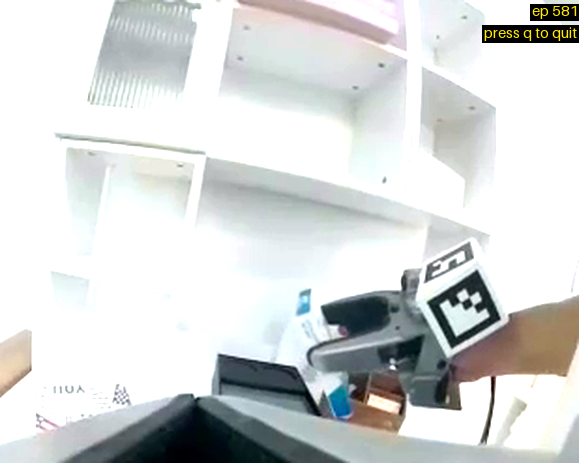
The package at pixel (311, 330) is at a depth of 12 inches.
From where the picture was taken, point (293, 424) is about 3 inches away.
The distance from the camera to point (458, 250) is 11 inches.
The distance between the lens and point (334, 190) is 25 inches.
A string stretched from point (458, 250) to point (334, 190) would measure 15 inches.
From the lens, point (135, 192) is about 28 inches away.
